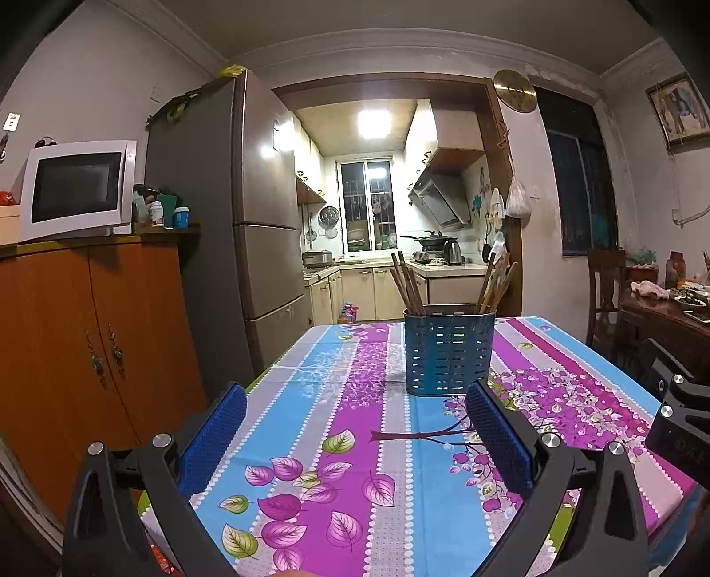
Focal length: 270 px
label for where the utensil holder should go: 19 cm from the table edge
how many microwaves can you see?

just one

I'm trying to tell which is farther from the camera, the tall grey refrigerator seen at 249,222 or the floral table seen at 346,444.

The tall grey refrigerator

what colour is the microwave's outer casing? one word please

white

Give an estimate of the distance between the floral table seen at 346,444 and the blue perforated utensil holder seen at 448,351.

8.3 in

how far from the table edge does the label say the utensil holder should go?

the label says it should go 19 cm from the table edge.

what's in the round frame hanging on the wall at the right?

the picture frame on the right wall is rectangular, not round, and it holds a picture with pale figures.

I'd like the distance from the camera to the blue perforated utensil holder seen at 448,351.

16.1 in

